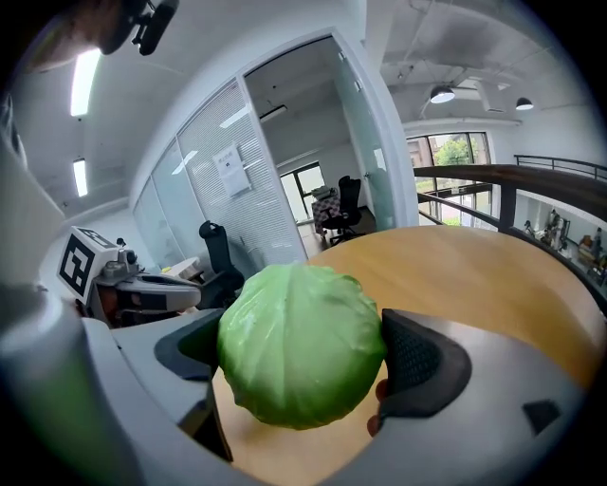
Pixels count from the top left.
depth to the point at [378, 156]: 1.0 m
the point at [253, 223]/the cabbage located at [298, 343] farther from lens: the point at [253, 223]
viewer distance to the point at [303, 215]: 4.9 m
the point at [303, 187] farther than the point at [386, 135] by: 3.7 m
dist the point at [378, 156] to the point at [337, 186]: 3.2 m
